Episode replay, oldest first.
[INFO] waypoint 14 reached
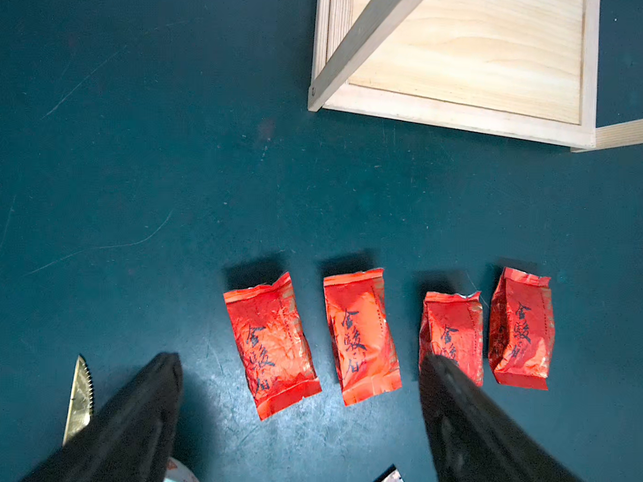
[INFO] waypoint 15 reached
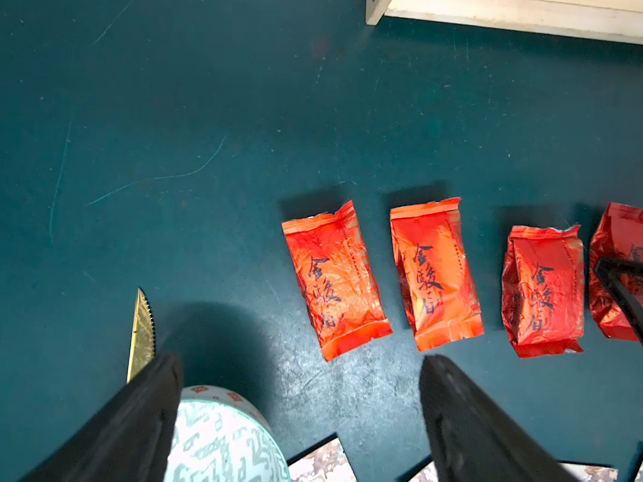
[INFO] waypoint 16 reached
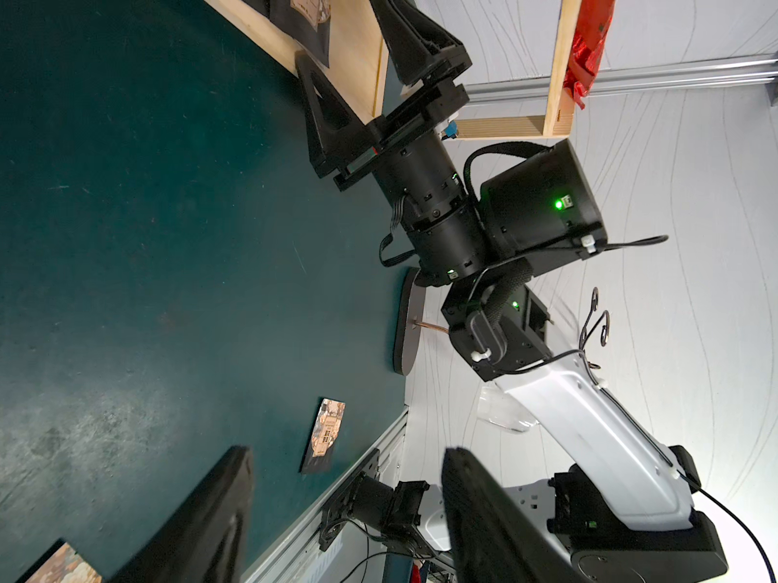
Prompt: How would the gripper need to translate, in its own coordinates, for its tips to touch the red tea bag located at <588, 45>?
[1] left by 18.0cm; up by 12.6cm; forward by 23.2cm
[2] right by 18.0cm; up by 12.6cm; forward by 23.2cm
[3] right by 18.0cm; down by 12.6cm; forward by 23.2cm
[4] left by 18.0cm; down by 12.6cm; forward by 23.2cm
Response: 2

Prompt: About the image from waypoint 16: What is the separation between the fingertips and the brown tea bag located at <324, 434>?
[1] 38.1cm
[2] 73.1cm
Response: 1

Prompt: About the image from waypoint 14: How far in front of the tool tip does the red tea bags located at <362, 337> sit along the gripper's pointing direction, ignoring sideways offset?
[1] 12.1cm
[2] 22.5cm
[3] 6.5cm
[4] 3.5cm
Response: 1

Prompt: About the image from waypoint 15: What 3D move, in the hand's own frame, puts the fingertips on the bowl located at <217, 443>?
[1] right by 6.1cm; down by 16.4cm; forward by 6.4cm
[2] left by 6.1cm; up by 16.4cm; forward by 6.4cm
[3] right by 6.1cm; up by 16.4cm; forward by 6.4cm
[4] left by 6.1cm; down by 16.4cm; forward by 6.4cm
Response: 4

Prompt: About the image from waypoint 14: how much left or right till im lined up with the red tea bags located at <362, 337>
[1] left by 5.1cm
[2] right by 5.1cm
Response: 2

